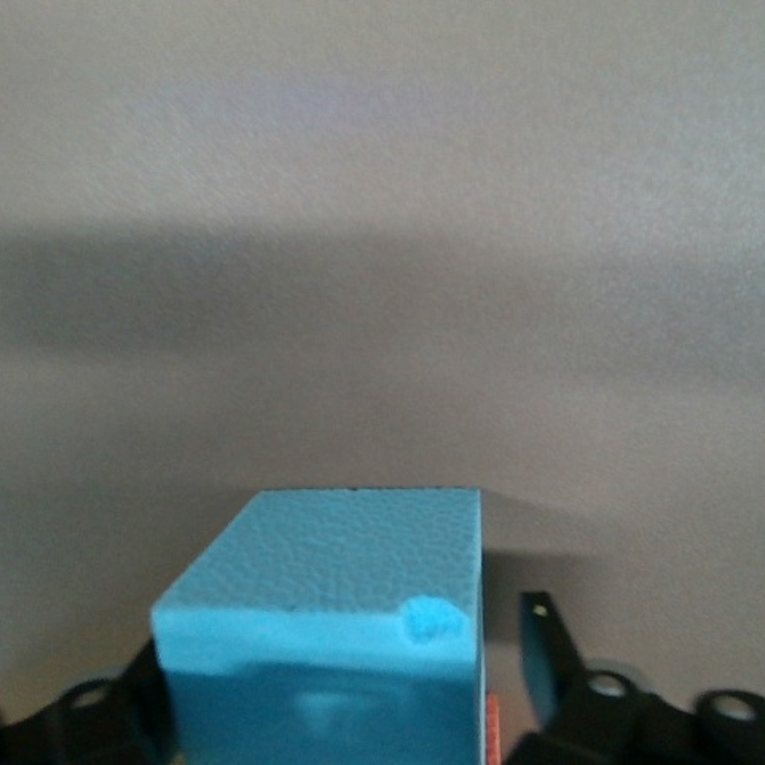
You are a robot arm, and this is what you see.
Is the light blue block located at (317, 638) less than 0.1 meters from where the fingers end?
yes
